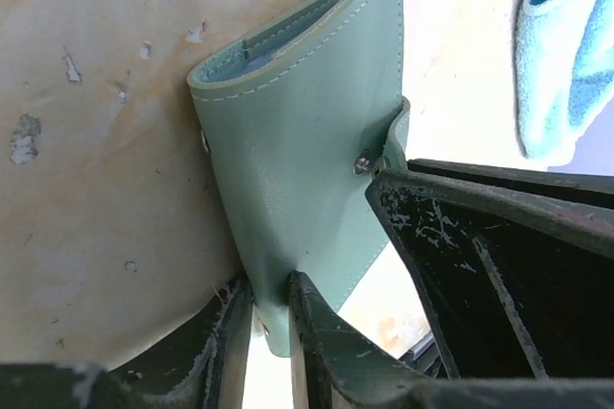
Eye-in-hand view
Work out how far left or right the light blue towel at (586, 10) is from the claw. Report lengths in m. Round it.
Right 0.20 m
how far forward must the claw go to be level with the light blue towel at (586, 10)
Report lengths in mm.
213 mm
